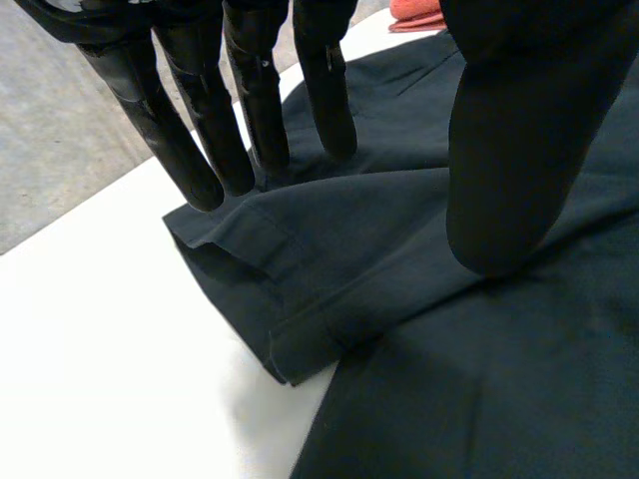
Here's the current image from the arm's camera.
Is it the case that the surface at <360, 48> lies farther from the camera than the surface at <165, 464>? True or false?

true

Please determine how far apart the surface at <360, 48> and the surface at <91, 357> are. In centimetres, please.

60.8 centimetres

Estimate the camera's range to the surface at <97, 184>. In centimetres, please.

59.8 centimetres

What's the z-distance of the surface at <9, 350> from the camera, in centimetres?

32.3 centimetres

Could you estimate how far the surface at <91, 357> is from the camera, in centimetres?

27.6 centimetres

